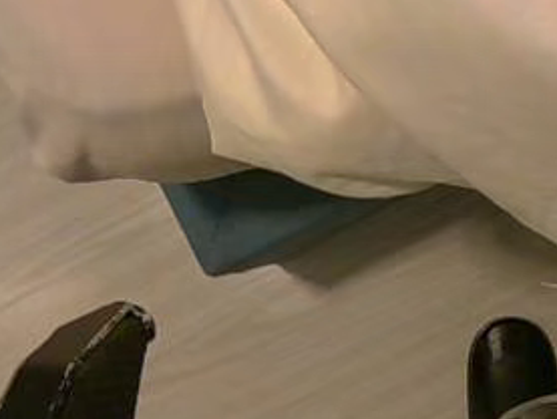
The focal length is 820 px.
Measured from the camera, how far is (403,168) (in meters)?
0.236

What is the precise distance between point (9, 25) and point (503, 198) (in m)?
0.232

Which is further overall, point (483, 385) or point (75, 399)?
point (483, 385)

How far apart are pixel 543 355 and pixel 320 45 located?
50.0 centimetres

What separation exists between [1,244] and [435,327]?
421 mm

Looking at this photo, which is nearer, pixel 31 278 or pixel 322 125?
pixel 322 125

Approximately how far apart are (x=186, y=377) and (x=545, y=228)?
0.563 meters

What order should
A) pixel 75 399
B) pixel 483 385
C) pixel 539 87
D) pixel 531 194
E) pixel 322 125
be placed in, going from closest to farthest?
pixel 75 399, pixel 539 87, pixel 531 194, pixel 322 125, pixel 483 385

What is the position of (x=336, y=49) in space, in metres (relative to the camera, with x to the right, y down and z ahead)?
(0.016, -0.040, 0.207)

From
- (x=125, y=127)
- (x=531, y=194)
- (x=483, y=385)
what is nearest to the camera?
(x=531, y=194)

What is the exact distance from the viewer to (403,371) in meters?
0.690

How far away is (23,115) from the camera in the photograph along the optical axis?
1.210ft

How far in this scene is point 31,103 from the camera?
36.1 cm

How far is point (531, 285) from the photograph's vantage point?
66.6 centimetres

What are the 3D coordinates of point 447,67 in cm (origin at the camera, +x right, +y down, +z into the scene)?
(3.8, -3.2, 18.0)

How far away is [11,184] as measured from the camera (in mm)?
797

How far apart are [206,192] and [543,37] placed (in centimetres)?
36.1

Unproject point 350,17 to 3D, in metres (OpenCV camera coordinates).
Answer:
(0.018, -0.046, 0.198)

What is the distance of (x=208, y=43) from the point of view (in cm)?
26.7

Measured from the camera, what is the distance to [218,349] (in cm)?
72.9

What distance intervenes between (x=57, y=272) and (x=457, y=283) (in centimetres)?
37.4

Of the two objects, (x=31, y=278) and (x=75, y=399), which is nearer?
(x=75, y=399)

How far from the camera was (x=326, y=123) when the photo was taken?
0.232 metres
